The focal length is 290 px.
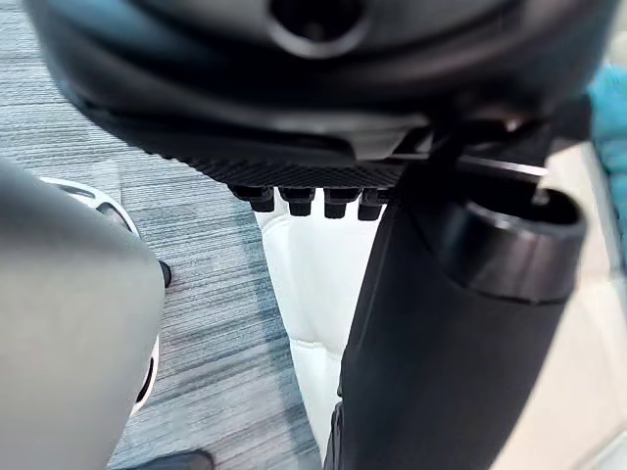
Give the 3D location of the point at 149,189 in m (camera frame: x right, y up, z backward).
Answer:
(-0.374, 0.130, -0.617)

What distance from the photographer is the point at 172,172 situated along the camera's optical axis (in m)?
0.64

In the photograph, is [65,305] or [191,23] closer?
[191,23]

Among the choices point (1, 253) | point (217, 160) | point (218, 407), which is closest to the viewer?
point (217, 160)

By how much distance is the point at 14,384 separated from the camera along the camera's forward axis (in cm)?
10.7

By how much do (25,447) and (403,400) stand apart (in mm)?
145

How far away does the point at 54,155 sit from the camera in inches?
22.46

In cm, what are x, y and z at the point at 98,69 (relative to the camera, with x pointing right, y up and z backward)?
(-3.4, 2.7, -4.3)

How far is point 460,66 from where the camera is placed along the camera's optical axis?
1.63 inches

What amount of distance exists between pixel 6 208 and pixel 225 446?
667mm

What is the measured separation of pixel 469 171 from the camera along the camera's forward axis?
50 mm

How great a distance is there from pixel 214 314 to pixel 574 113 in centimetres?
65.4

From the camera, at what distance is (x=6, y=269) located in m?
0.11

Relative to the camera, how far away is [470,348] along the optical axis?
5.1 cm

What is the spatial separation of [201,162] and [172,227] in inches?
25.17

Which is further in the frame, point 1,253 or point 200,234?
point 200,234

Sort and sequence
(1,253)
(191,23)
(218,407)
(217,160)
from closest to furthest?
1. (191,23)
2. (217,160)
3. (1,253)
4. (218,407)

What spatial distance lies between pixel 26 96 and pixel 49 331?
2.409ft

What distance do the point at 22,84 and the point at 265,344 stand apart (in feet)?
2.39

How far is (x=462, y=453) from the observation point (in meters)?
0.06

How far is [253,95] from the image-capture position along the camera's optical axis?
4.4 centimetres

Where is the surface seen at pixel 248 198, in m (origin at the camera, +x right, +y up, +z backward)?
(-0.027, 0.018, -0.102)

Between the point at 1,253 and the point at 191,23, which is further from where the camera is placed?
the point at 1,253
